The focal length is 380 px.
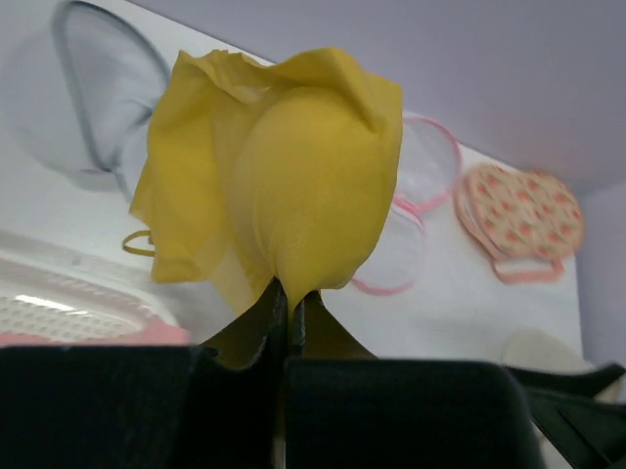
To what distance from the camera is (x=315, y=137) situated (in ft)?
0.399

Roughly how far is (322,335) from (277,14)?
0.570 meters

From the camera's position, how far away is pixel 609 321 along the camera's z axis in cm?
74.5

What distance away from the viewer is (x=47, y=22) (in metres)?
0.508

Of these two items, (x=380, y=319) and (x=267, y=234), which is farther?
(x=380, y=319)

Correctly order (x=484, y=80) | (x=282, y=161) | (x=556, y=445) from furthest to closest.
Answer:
(x=484, y=80), (x=556, y=445), (x=282, y=161)

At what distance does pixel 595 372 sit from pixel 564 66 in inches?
16.31

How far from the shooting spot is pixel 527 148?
0.726 m

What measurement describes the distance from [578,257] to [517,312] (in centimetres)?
26.3

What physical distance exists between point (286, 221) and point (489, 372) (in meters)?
0.092

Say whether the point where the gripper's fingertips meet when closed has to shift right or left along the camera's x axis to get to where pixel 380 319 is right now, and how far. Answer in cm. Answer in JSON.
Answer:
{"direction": "right", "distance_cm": 11.1}

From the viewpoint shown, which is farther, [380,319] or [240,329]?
[380,319]

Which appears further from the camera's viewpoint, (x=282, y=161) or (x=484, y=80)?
(x=484, y=80)

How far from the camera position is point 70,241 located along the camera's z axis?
45.4 cm

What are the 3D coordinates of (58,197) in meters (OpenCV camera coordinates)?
(-0.308, -0.048, 0.461)

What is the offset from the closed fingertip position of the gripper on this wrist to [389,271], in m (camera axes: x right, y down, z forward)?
(0.128, 0.036, 0.450)

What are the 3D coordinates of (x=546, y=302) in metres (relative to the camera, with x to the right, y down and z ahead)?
(0.454, 0.126, 0.733)

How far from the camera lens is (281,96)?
14.5 cm

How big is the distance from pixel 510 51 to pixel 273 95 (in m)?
0.520

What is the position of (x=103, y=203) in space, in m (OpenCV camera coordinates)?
(-0.263, -0.042, 0.479)

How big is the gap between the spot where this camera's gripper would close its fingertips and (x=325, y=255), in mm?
35

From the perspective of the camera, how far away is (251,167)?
13.5 centimetres

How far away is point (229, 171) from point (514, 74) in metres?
0.564

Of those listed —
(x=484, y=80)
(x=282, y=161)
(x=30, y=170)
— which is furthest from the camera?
(x=484, y=80)

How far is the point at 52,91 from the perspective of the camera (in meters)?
0.436

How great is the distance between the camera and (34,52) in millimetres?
475

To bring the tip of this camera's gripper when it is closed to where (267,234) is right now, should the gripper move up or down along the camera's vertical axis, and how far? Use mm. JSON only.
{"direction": "up", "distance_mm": 18}
